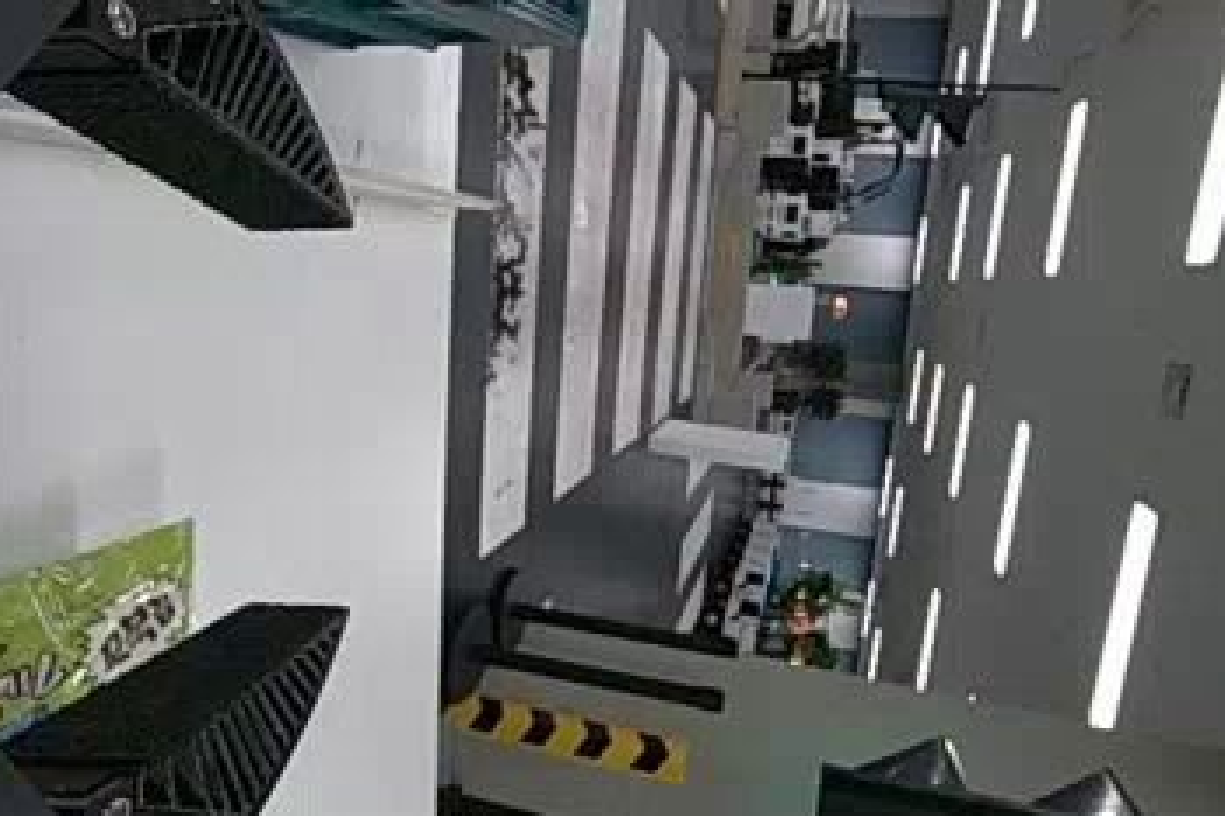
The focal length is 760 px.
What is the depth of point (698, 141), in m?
5.403
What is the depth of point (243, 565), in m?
0.449
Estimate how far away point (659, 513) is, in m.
5.854
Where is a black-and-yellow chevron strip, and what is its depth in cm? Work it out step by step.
Location: (628, 751)
Opposite edges: (456, 708), (684, 765)
Apparent size = sqrt((684 - 456)**2 + (765 - 708)**2) = 235 px
Physical size ~ 77.8 cm
Distance from the camera = focal length * physical size / apparent size = 760 * 77.8 / 235 = 251.6 cm
